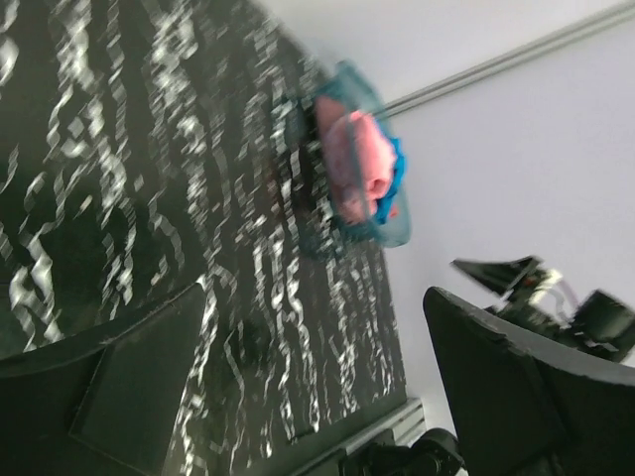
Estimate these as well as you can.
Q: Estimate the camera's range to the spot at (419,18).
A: around 0.758 m
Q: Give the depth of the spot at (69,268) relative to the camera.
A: around 0.303 m
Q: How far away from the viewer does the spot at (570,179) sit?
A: around 0.805 m
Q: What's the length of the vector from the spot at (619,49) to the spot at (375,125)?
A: around 0.554 m
